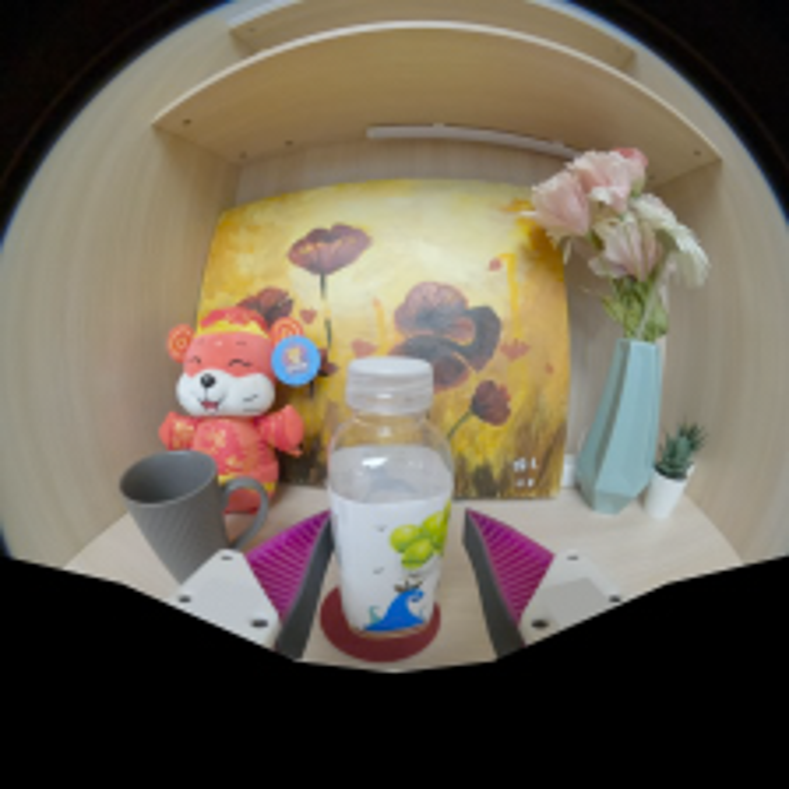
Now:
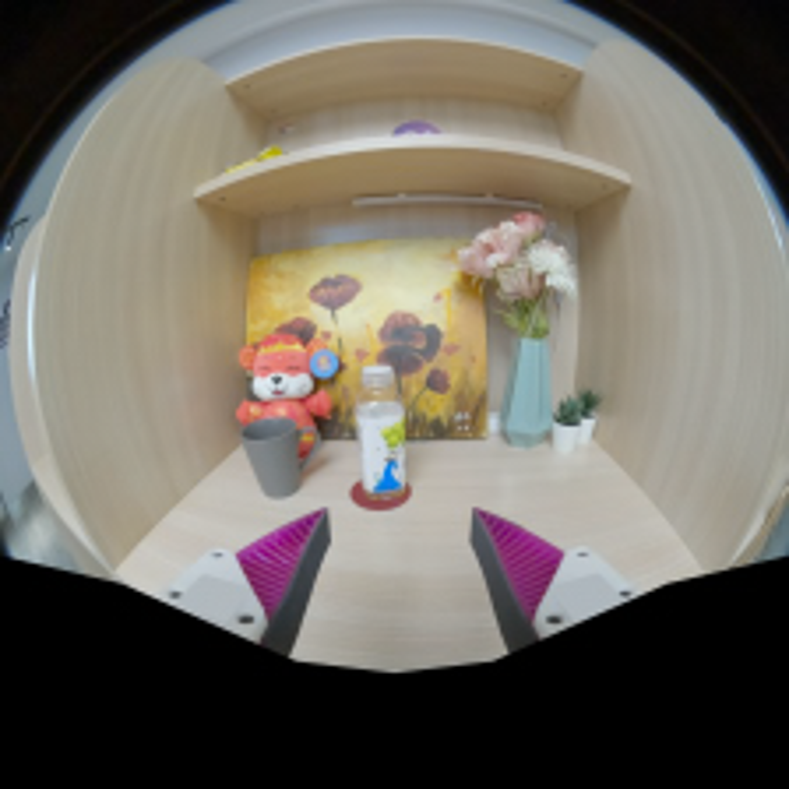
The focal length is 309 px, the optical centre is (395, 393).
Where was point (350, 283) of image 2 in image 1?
[354, 236]
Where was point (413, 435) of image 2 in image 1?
hidden
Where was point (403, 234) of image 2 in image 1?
[438, 178]
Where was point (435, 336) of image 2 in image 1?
[489, 326]
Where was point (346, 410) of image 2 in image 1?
[329, 445]
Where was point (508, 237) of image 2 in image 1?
[620, 166]
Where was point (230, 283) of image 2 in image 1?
[182, 238]
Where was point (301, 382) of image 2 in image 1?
[250, 388]
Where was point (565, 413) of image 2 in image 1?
[668, 460]
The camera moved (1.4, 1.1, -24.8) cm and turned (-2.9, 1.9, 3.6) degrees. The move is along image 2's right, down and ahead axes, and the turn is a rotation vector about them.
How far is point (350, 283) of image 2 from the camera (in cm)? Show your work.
Match in image 1: (354, 236)
Lens distortion: too large to triangulate
Estimated depth ~ 58.0 cm
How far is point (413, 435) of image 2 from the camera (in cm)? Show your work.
Match in image 1: hidden, so can't triangulate
Estimated depth ~ 58.9 cm
